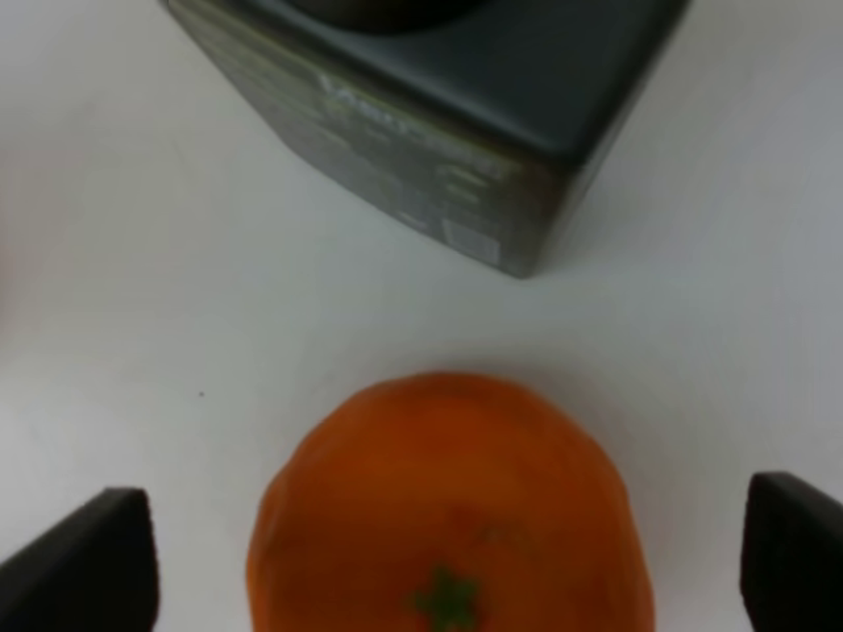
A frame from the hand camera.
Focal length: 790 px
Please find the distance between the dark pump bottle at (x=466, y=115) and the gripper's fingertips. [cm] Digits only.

6.3

